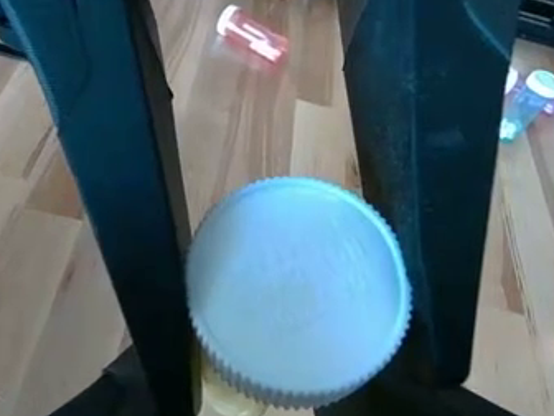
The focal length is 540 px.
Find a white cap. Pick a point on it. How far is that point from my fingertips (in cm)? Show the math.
Where the fingertips would meet: pixel (262, 334), depth ≈ 11.0 cm
White cap: pixel (297, 289), depth ≈ 6.8 cm
Ahead = object depth - fingertip depth = 6.8 - 11.0 = -4.2 cm
Right of the fingertips ≈ 0.1 cm
Down from the fingertips ≈ -1.3 cm
Distance = sqrt(ahead^2 + right^2 + down^2) = sqrt((-4.2)^2 + 0.1^2 + (-1.3)^2) = 4.4 cm
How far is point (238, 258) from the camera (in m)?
0.069
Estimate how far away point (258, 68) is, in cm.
46.5
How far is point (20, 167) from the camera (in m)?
0.355
